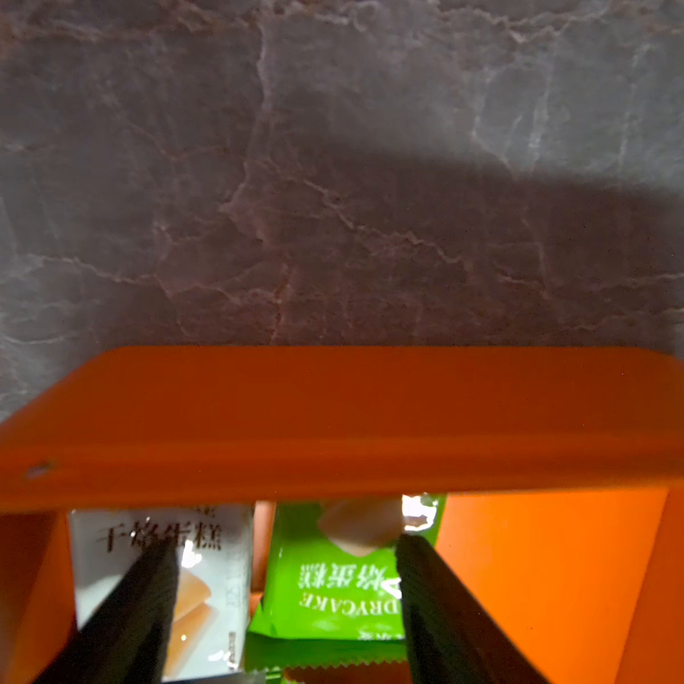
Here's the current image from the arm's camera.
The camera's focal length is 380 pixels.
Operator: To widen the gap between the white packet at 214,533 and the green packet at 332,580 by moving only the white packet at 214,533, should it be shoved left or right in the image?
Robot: left
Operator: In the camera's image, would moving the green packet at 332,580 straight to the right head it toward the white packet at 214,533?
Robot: no
